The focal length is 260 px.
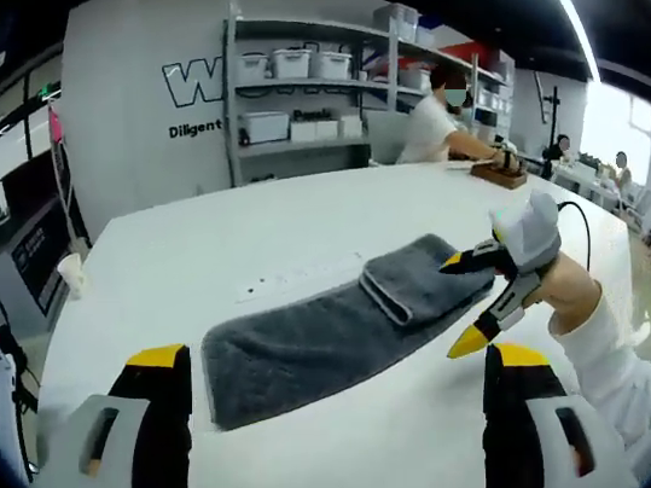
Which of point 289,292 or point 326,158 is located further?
point 326,158

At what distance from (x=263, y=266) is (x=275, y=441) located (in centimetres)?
34.0

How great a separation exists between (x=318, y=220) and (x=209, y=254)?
0.960ft

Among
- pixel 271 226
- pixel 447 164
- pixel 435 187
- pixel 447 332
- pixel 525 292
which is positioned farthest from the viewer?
pixel 447 164

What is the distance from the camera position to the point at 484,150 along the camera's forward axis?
1106mm

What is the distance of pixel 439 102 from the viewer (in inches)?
49.60

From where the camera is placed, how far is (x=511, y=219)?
210 mm

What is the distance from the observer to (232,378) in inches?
10.71

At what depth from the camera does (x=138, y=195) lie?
2002mm

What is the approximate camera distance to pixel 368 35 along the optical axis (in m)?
1.853

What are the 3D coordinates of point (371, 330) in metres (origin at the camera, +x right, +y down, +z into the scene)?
(0.065, 0.124, 0.348)

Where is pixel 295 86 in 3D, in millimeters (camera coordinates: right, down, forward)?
(-327, -1625, 2283)

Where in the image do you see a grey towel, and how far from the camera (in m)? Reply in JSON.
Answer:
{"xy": [306, 347], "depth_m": 0.323}

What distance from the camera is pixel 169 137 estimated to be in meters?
1.956

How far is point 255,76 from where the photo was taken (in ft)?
5.602

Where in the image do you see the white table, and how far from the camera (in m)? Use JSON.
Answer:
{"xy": [306, 237], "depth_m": 0.602}

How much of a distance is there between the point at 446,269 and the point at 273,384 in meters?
0.292

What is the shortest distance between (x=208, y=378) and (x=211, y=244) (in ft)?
1.225

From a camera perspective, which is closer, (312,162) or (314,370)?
(314,370)
